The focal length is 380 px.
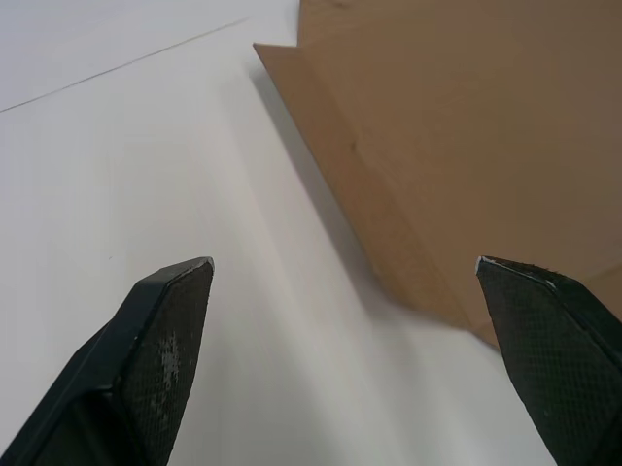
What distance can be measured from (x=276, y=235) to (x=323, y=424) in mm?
86

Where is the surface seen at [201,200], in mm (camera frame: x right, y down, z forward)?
(-58, -17, 200)

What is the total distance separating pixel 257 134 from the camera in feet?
0.727

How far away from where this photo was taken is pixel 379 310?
0.551 feet

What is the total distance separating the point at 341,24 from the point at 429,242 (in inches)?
6.89

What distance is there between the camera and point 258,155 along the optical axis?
213 mm

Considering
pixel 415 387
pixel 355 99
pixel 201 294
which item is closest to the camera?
pixel 201 294

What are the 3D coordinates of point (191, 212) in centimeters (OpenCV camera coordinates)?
(-6.2, -1.0, 19.7)

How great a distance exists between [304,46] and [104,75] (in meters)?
0.137

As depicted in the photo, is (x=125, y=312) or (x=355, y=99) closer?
(x=125, y=312)

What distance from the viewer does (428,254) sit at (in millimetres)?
174

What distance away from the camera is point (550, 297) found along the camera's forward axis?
7.0cm

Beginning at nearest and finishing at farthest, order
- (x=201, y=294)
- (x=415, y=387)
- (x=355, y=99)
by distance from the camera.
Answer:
(x=201, y=294) → (x=415, y=387) → (x=355, y=99)

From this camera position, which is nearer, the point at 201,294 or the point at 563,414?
the point at 563,414

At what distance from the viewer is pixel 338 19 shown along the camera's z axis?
0.264m

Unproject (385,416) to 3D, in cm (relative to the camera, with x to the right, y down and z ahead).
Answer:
(2.8, 7.2, 14.9)

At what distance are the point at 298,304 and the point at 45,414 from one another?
12.1 cm

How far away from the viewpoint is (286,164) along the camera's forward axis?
0.689 ft

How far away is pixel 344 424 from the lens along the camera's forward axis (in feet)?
0.487

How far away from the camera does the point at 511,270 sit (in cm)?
8.5

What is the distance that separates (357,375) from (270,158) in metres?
0.121

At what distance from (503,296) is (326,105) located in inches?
6.53

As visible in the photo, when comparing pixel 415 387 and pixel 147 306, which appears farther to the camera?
pixel 415 387
